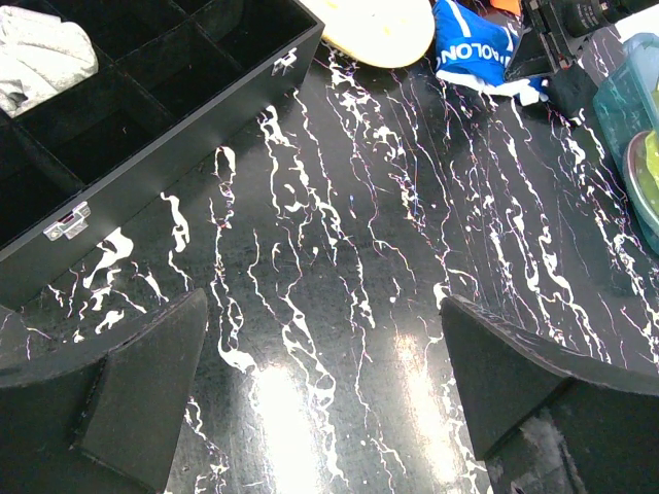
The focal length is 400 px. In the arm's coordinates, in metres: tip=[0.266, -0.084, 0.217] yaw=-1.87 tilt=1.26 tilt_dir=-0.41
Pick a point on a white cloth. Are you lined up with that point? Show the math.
White cloth: pixel (41, 57)
Where the gripper would land, going straight down: (244, 359)
Offset right in the picture ≈ -0.177 m
Offset up in the picture ≈ 0.202 m
Picture right, in the arm's axes = (cos(yaw), sin(yaw)) = (cos(-1.87), sin(-1.87)) = (-0.295, -0.956)
Picture up, in the arm's axes = (-sin(yaw), cos(yaw)) = (0.956, -0.295)
Move = offset right × picture right + offset up × picture up = -0.177 × (-0.295, -0.956) + 0.202 × (0.956, -0.295) = (0.245, 0.110) m
Goal = tip + move = (0.266, -0.084) + (0.245, 0.110) = (0.511, 0.026) m
Distance to move = √(0.245² + 0.110²) = 0.269 m
Lined up (within 0.02 m)? 0.269 ≥ 0.02, so no
